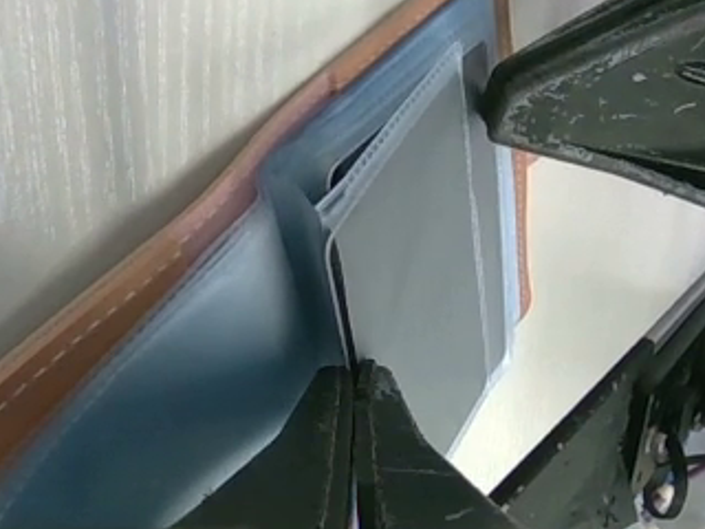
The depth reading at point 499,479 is 282 millimeters.
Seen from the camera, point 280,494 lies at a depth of 88 millimeters.
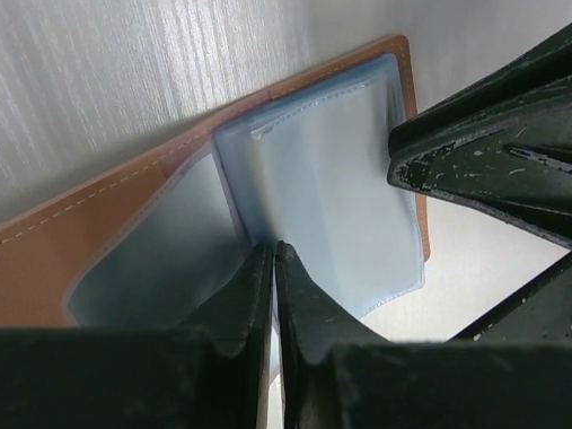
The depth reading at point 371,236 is 169 millimeters.
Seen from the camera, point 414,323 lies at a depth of 230 millimeters.
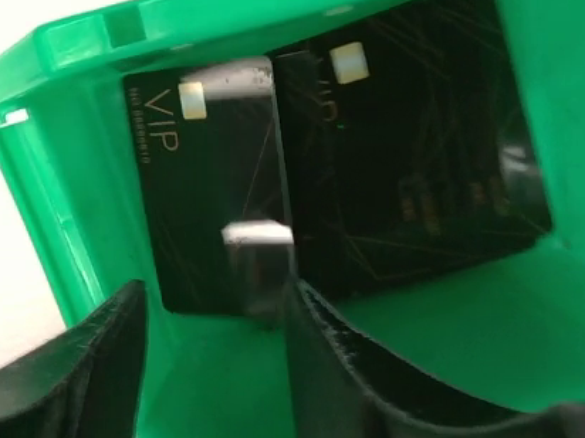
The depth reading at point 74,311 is 157 millimeters.
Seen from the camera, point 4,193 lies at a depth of 184 millimeters.
